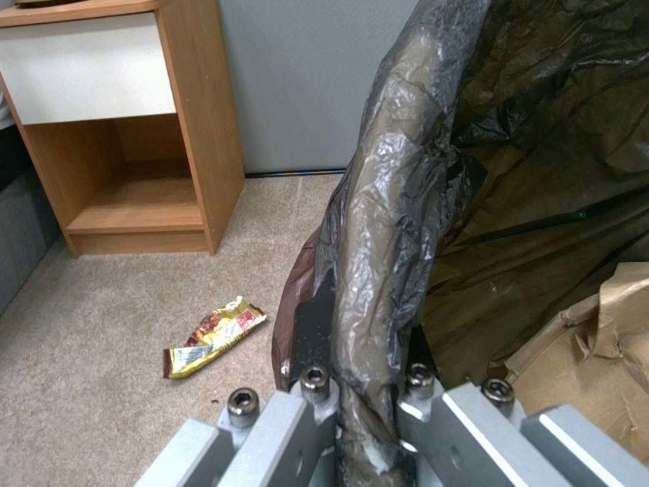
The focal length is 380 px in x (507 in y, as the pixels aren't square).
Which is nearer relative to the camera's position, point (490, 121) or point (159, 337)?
point (490, 121)

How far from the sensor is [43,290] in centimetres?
79.1

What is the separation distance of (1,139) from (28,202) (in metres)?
0.127

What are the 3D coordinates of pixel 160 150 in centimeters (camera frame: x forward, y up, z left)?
(105.7, 19.5, 45.8)

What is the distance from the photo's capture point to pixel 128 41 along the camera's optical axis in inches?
25.86

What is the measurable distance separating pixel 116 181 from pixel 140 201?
0.410ft

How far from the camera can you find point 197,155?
2.558ft

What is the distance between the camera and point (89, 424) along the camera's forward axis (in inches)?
22.86

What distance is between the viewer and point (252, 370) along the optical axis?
64.6cm

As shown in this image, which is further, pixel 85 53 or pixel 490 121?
pixel 85 53

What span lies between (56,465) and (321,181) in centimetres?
71.9

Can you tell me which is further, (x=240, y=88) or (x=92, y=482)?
(x=240, y=88)

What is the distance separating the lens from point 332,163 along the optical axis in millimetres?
995

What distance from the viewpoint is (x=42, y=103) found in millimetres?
763

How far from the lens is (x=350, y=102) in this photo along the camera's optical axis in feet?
2.980

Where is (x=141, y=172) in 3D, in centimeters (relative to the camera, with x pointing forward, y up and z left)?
(100.7, 14.1, 48.9)

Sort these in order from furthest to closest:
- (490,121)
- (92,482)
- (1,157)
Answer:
(1,157), (92,482), (490,121)

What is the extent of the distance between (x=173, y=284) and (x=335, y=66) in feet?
1.668

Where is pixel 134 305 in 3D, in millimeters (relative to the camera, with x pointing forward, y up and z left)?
(750, -94, 381)

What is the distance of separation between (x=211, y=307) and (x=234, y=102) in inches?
16.02

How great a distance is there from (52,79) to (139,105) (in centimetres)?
18.3

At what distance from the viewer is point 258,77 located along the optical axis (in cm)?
90.2

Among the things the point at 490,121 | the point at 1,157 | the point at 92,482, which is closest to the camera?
the point at 490,121
